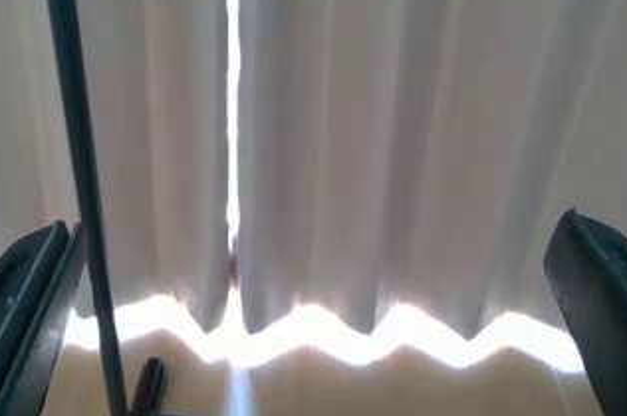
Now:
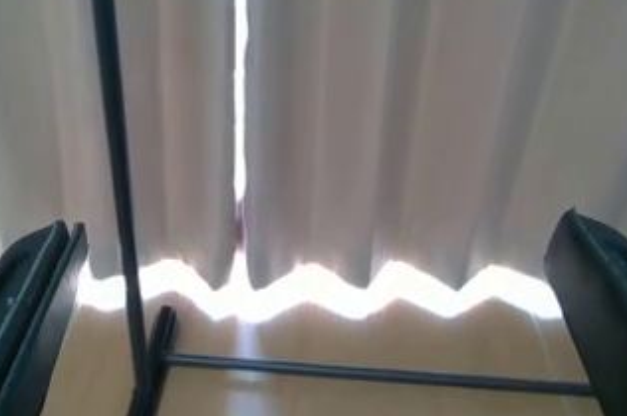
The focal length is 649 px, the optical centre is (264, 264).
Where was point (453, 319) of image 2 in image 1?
[466, 371]
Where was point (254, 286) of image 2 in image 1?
[250, 329]
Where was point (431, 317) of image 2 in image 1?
[442, 368]
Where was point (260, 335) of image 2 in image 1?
[256, 390]
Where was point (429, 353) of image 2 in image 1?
[442, 412]
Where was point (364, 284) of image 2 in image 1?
[368, 328]
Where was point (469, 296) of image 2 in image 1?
[483, 344]
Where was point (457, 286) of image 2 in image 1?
[470, 333]
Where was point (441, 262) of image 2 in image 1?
[453, 306]
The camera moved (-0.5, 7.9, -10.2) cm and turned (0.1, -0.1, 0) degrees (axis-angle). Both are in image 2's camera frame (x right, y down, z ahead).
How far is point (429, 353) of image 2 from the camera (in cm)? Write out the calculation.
Match in image 1: (442, 412)
Lens distortion: small
With the camera's turn undone = (442, 412) rotated by (-0.1, 0.1, 0) degrees = (443, 413)
Shift in y = 413 - 353 = 60 px
Pixels from centre = 413 - 264 = 149 px
Depth = (focal length * move down - pixels from centre * move ahead) / shift = (649 * 7.9 - 149 * (-10.2)) / 60 = (5127.1 - (-1519.8)) / 60 = 6646.9 / 60 = 110.8 cm
